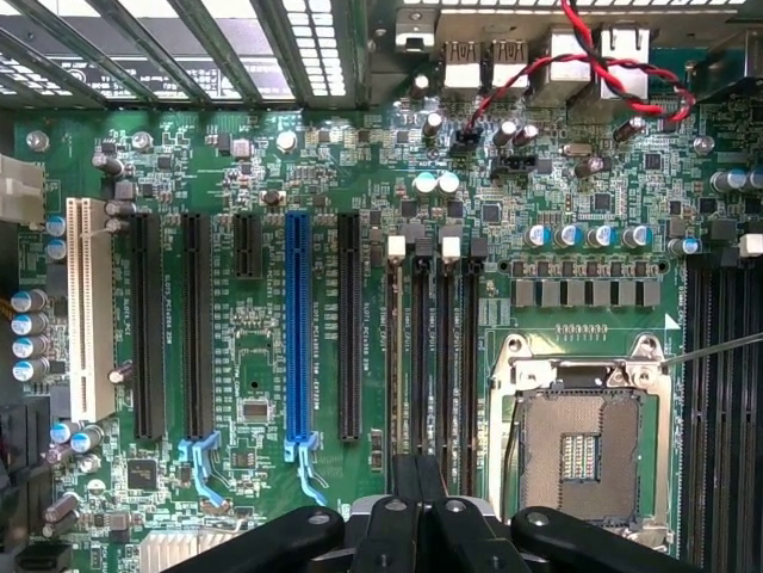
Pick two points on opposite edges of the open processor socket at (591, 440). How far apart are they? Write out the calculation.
True size ≈ 7.6 cm
Endpoints: (490, 440), (669, 440)
Apparent size = 669 - 490 = 179 px
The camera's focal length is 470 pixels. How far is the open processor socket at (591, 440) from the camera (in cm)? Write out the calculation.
Depth = focal length · true size / apparent size = 470 · 7.6 / 179 = 20.0 cm
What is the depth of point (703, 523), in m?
0.197
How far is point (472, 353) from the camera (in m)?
0.194
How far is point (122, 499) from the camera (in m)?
0.195
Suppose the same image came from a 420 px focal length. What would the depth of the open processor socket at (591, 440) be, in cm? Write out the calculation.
Depth = focal length · true size / apparent size = 420 · 7.6 / 179 = 17.8 cm
